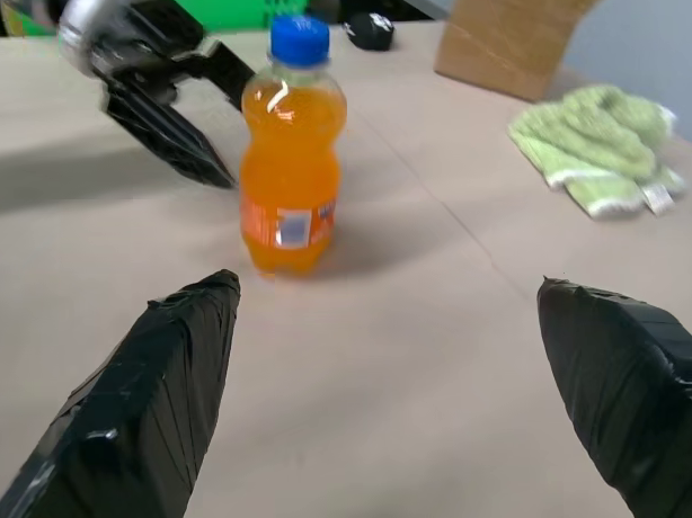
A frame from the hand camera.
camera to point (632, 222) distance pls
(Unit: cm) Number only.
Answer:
40.1
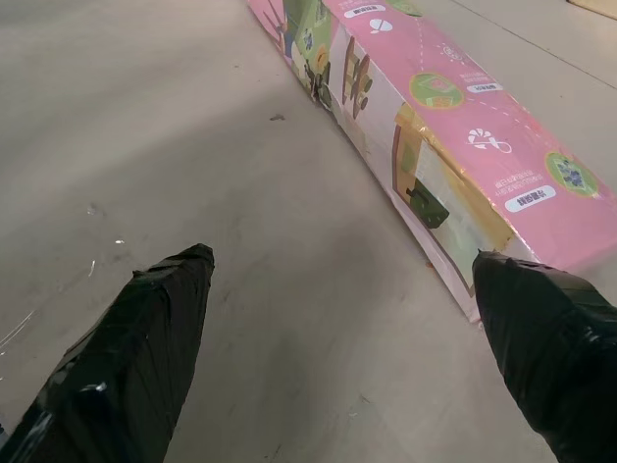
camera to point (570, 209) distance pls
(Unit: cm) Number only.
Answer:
13.0
